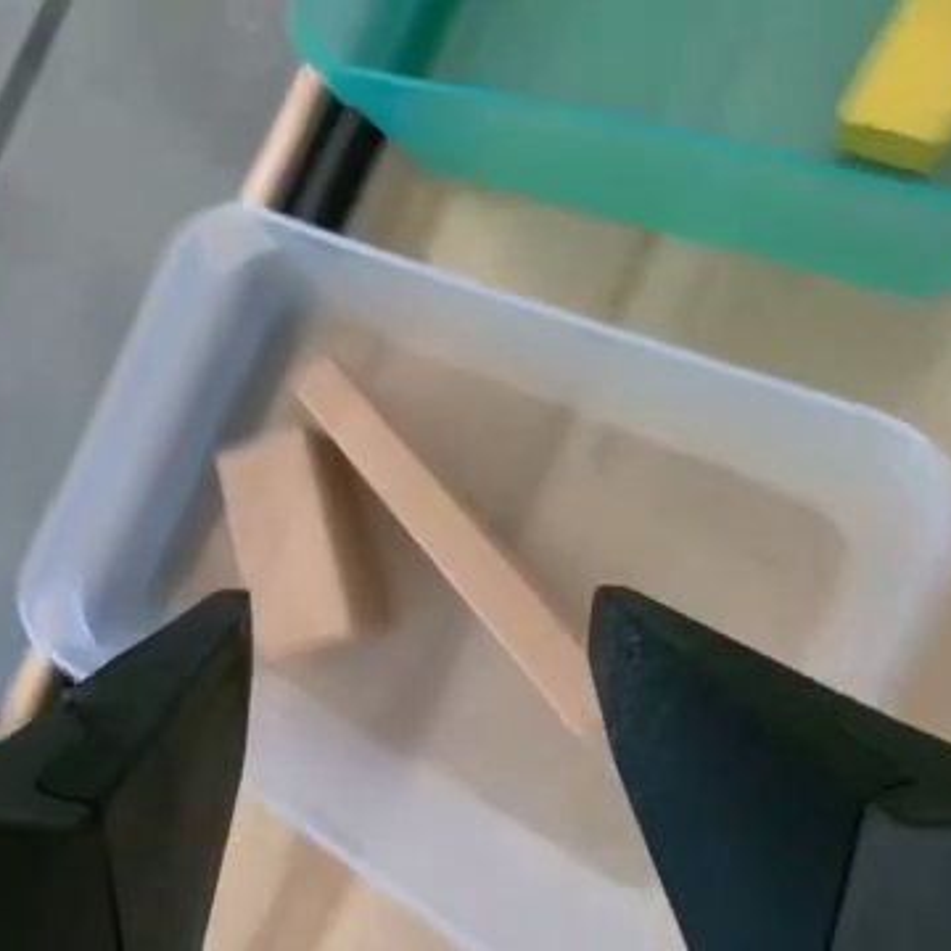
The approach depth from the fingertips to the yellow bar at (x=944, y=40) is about 5 in.
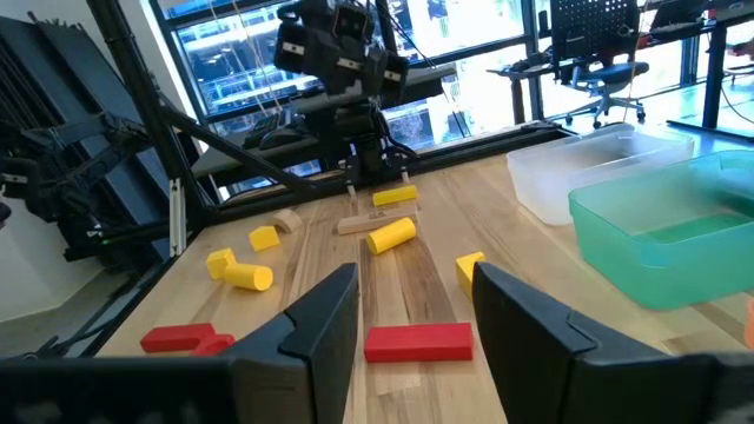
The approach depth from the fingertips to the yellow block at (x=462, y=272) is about 9 in.
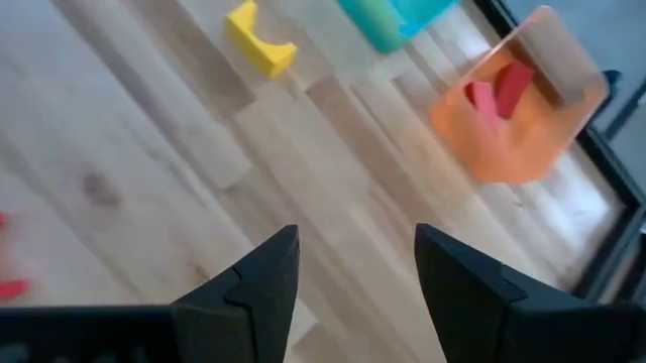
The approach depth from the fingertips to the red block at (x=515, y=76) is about 13 in.
